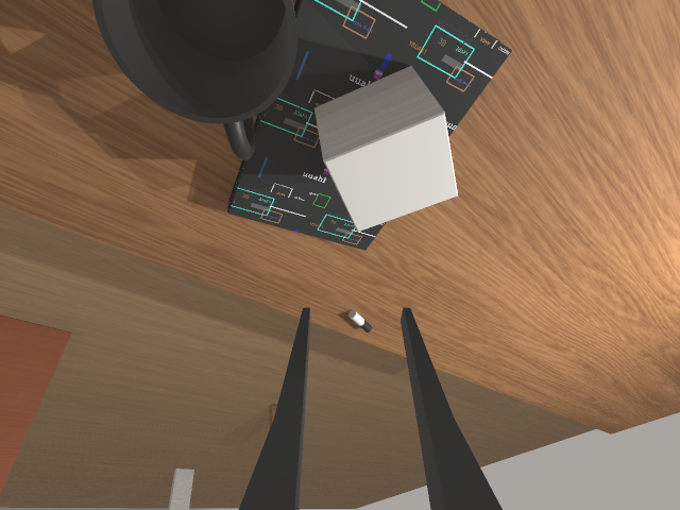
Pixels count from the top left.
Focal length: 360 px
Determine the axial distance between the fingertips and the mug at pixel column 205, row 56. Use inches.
About 5.6 in

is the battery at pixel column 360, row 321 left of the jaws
Nope

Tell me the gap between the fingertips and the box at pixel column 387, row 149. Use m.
About 0.090 m

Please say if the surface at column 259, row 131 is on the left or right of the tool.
Left

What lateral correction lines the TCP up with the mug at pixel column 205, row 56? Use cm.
Left: 8.5 cm

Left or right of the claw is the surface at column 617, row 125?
Right

